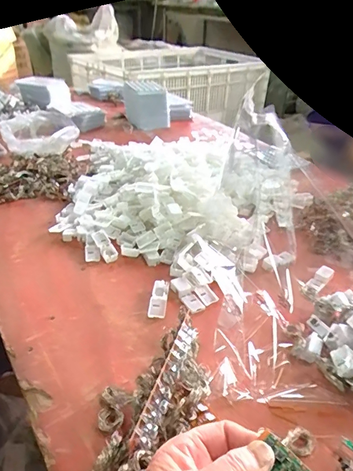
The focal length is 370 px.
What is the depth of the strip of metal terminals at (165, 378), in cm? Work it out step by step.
Edges: (190, 318), (133, 452)
Physical size ≈ 12.2 cm
Apparent size = √((190 - 133)² + (452 - 318)²) = 146 px
Depth = focal length · physical size / apparent size = 370 · 12.2 / 146 = 30.9 cm
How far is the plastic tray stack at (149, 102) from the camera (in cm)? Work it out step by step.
Edges: (146, 81), (146, 131)
Physical size ≈ 14.9 cm
Apparent size = 131 - 81 = 50 px
Depth = focal length · physical size / apparent size = 370 · 14.9 / 50 = 110.3 cm
